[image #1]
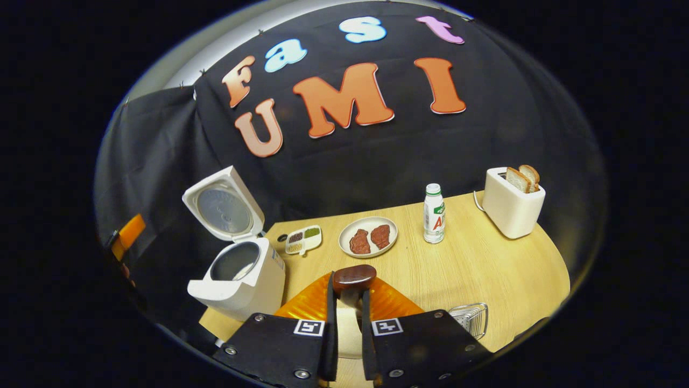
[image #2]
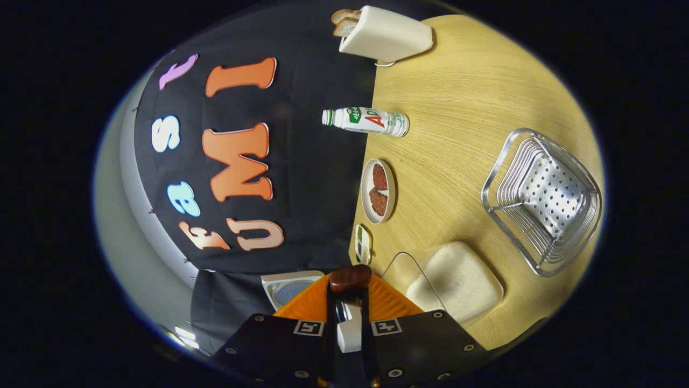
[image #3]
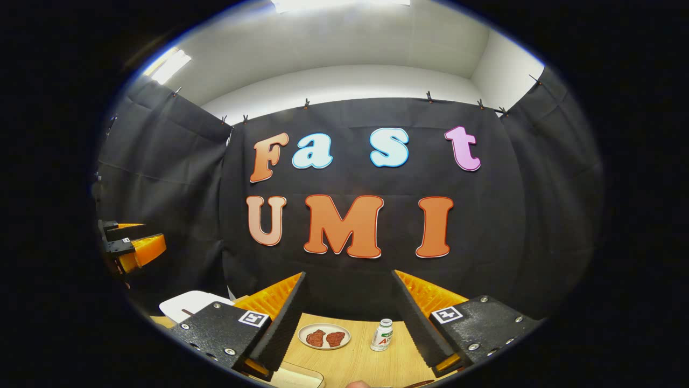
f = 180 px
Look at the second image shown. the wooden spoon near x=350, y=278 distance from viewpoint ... 108mm
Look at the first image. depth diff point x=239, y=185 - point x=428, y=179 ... -301mm
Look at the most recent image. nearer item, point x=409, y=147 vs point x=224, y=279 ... point x=409, y=147
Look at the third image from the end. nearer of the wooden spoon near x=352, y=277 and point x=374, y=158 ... the wooden spoon near x=352, y=277
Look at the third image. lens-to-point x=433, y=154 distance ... 725mm
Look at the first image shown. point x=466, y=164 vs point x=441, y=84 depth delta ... 142mm
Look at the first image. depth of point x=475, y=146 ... 548mm
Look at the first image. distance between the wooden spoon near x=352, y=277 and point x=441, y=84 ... 758mm
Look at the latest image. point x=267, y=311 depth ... 78mm
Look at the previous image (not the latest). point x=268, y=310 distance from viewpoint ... 789mm
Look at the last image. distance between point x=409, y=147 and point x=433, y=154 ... 120mm
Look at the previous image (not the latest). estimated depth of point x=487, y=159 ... 164mm
